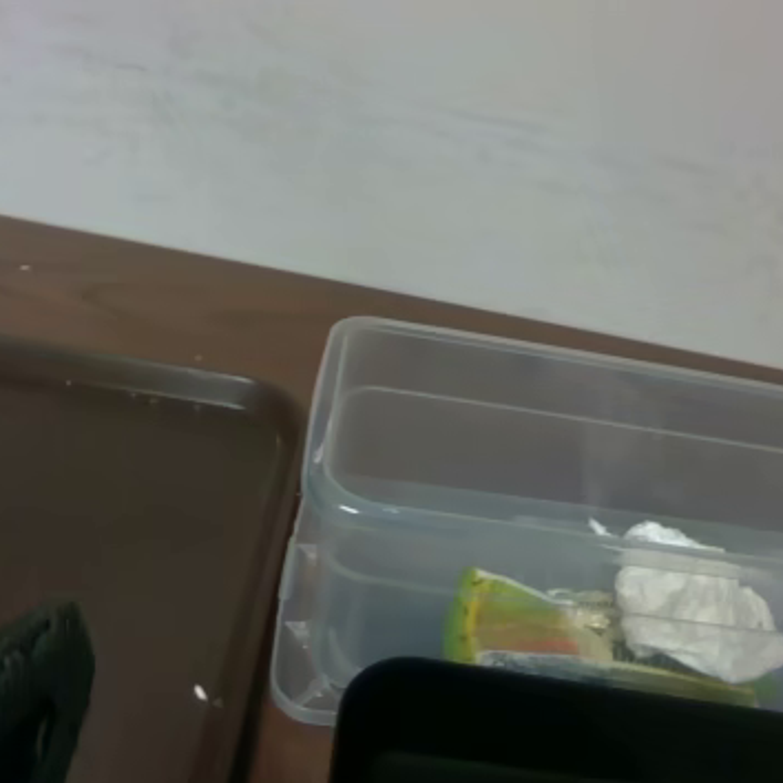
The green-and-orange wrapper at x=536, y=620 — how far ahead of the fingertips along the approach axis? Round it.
Close to 6 in.

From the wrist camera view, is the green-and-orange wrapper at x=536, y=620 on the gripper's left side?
no

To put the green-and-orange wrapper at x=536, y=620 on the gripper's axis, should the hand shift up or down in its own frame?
Move the gripper down.

